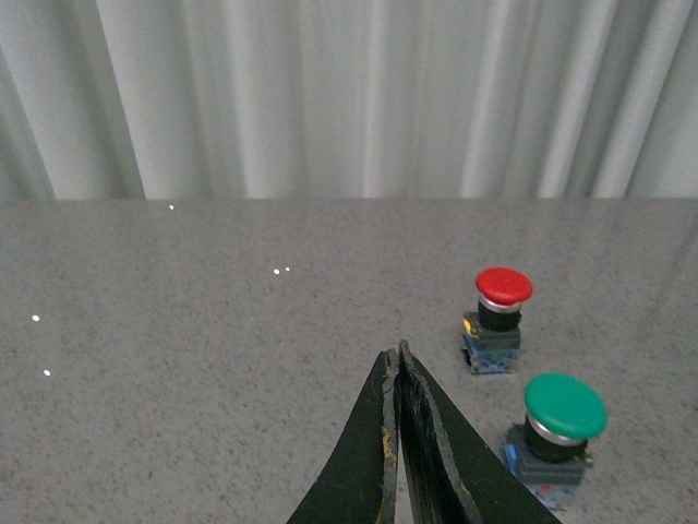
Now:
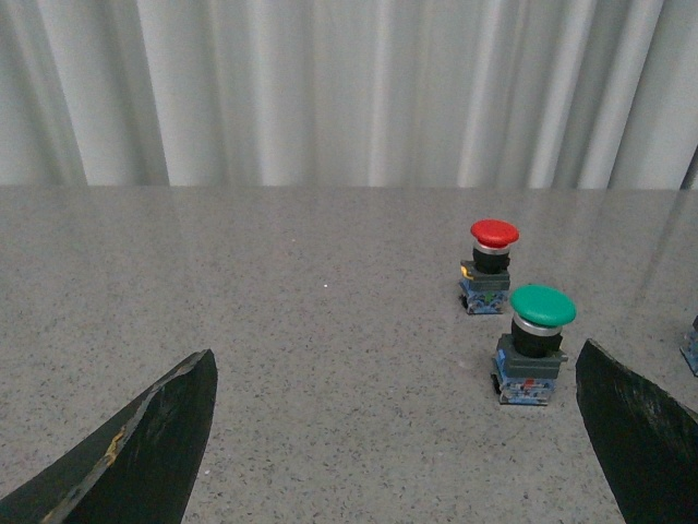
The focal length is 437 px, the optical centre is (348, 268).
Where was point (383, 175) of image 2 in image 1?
[379, 183]
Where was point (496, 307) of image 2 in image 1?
[505, 366]
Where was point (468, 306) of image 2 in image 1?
[472, 364]
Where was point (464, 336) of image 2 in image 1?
[467, 407]
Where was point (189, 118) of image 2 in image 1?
[163, 126]
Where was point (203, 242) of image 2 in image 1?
[176, 275]
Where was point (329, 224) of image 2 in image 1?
[318, 248]
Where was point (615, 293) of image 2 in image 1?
[640, 340]
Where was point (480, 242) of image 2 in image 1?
[487, 298]
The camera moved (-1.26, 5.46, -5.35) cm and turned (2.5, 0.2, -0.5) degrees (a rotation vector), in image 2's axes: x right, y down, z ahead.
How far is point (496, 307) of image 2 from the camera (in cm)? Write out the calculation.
Same point in image 1: (505, 366)
Lens distortion: small
Corrected for the turn = (505, 366) rotated by (-2.5, -0.2, 0.5) degrees = (504, 387)
Parallax in y = 387 - 307 = 80 px
Pixels from centre = 387 - 268 = 119 px
Depth = (focal length * move down - pixels from centre * move ahead) / parallax = (437 * 5.46 - 119 * (-5.35)) / 80 = (2386.02 - (-636.65)) / 80 = 3022.67 / 80 = 37.8 cm
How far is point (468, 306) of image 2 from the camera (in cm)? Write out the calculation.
Same point in image 1: (472, 364)
Lens distortion: small
Corrected for the turn = (472, 364) rotated by (-2.5, -0.2, 0.5) degrees = (471, 385)
Parallax in y = 385 - 306 = 79 px
Pixels from centre = 385 - 268 = 117 px
Depth = (focal length * move down - pixels from centre * move ahead) / parallax = (437 * 5.46 - 117 * (-5.35)) / 79 = (2386.02 - (-625.95)) / 79 = 3011.97 / 79 = 38.1 cm
